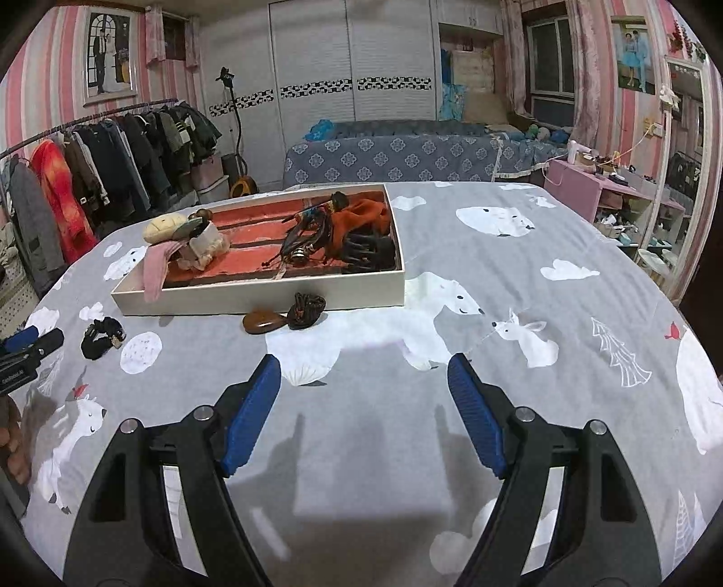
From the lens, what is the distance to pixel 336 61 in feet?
8.24

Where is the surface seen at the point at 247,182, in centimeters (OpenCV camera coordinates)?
(-131.8, -121.6, 289.1)

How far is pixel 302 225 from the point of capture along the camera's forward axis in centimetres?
31.8

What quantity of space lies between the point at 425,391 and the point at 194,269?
0.30 meters

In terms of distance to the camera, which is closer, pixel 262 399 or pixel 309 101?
pixel 262 399

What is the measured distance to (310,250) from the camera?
0.28m

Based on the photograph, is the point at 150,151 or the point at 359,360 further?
the point at 150,151

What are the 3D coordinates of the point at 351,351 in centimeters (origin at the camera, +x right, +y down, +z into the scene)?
(-0.7, 4.6, 19.4)

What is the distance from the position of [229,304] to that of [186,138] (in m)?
2.37

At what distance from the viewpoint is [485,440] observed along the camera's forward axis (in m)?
0.07

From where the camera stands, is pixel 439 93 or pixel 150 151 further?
pixel 439 93

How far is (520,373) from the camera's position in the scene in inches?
6.31

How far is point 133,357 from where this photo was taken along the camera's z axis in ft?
0.64

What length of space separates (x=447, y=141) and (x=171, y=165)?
2.05 metres

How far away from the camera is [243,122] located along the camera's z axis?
2873mm

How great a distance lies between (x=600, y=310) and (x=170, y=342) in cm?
40.3

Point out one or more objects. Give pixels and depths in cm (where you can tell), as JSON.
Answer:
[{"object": "bed", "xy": [407, 156], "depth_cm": 143.3}, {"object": "clothes rack", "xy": [113, 158]}, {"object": "tray", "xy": [271, 293], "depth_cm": 22.2}, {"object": "black bracelet", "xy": [102, 336]}, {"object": "pendant", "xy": [285, 316], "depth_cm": 23.2}]

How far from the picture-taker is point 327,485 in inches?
4.63
